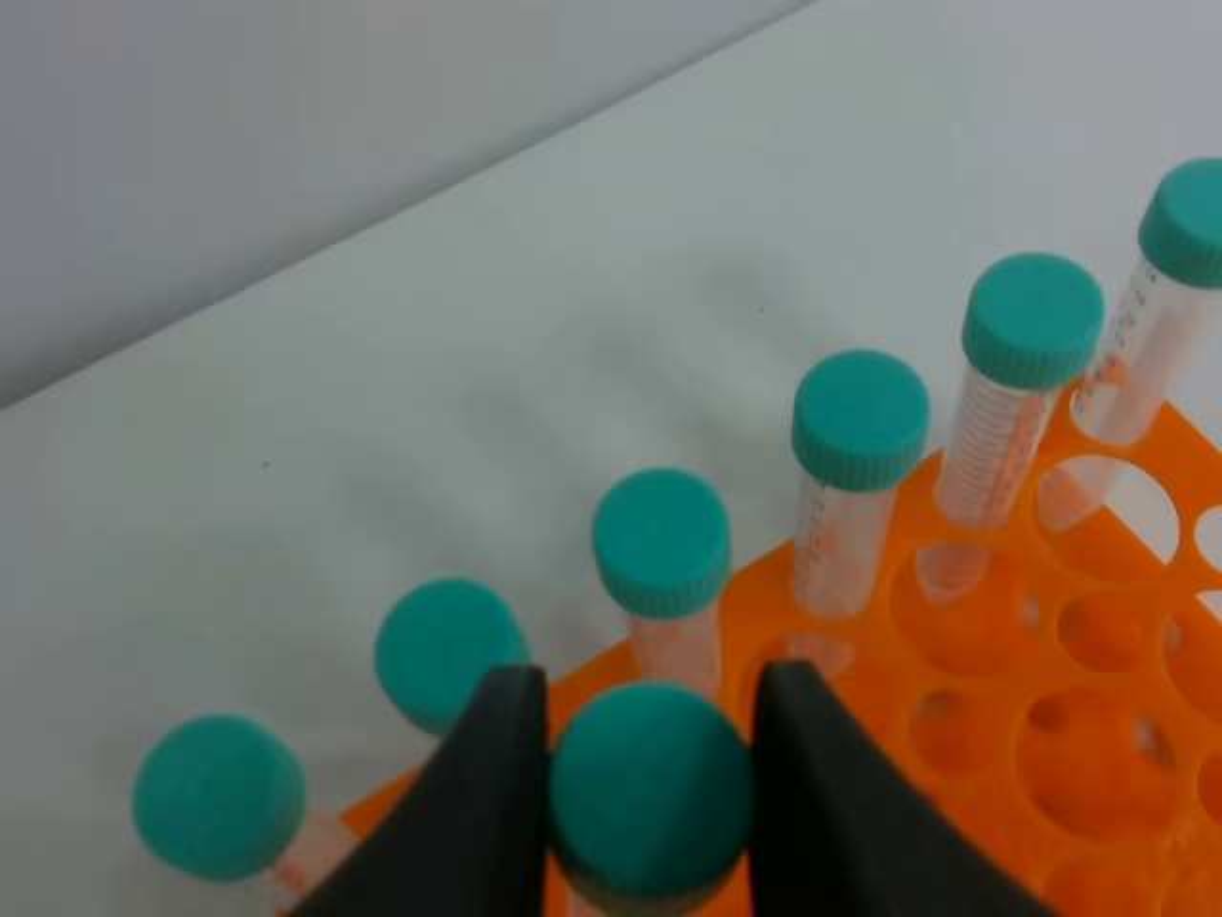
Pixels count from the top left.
Operator: If a tracker's offset is estimated x minus true x (rightward positive), and it put the estimate on the test tube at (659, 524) when the truth was the teal-green screw cap at (218, 801), is the offset positive or negative?
Robot: positive
Operator: If the test tube were pulled directly toward the teal-green screw cap at (218, 801), would it move to the left or right in the image?
Robot: left
Operator: If the photo is cropped starting at the lower edge, would the teal-green screw cap at (218, 801) be removed before the test tube?
Robot: yes
Operator: If this photo were rotated 180 degrees, which would then sit nearer the bottom edge, the teal-green screw cap at (218, 801) or the test tube?
Robot: the test tube
